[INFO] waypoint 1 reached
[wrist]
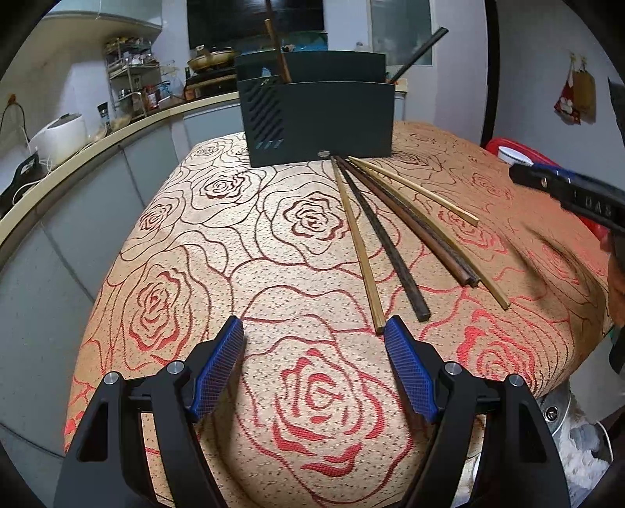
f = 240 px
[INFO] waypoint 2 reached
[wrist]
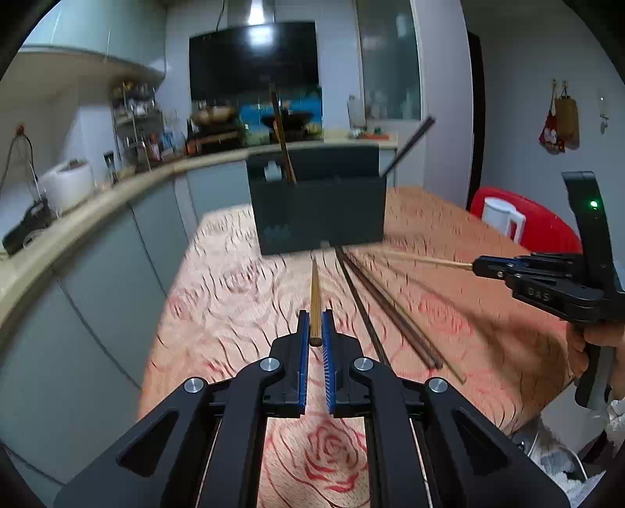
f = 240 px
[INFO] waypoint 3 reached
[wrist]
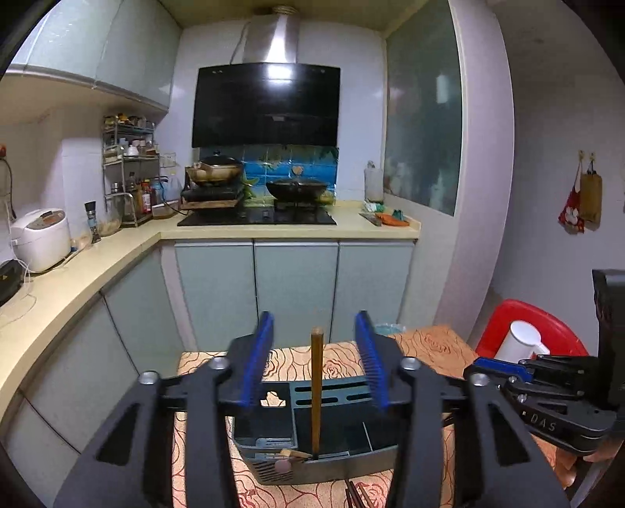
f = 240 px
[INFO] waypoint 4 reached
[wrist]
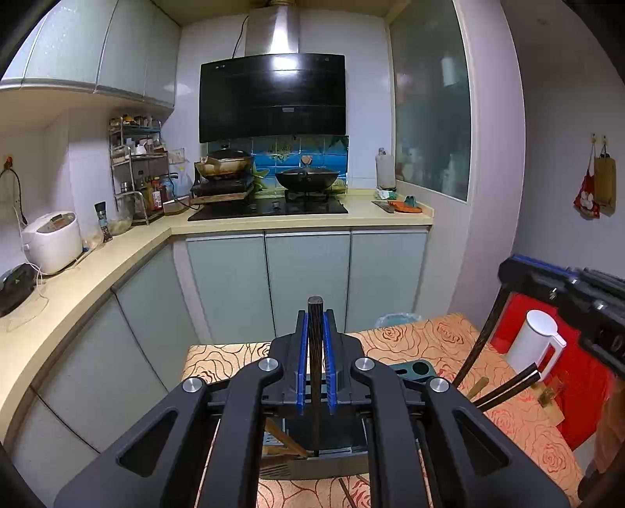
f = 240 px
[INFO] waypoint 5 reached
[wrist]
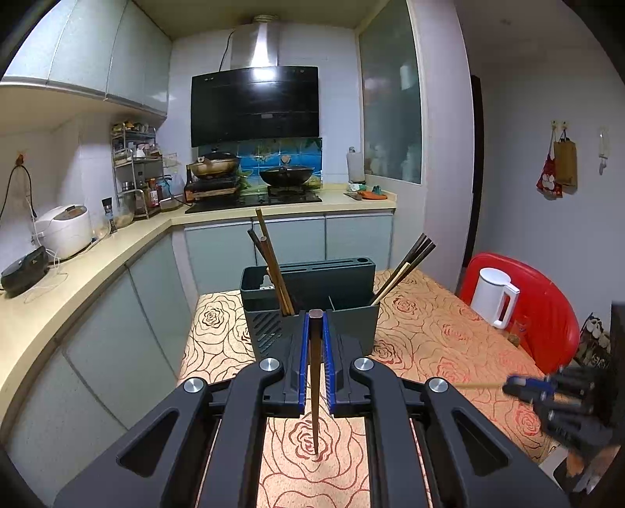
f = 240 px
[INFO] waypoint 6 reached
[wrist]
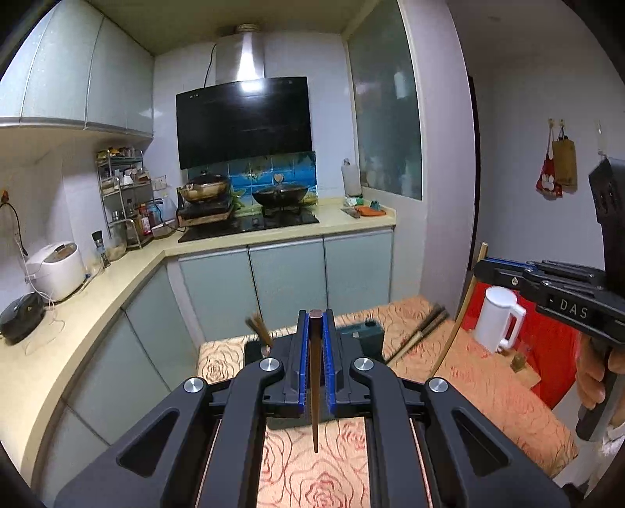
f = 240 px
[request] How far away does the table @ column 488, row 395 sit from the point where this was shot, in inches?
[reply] ~12.8 in
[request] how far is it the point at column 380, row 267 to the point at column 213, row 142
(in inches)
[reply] ~48.5 in
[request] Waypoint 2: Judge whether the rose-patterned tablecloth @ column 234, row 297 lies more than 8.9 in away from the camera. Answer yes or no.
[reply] yes
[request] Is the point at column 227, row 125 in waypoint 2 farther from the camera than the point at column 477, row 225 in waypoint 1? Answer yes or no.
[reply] yes
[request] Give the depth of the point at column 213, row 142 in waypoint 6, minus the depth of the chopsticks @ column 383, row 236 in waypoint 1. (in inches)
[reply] 42.4 in
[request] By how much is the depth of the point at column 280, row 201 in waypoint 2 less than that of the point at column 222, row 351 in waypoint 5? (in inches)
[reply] 2.9 in
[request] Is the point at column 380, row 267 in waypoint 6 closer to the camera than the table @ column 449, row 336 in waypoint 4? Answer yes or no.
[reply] no
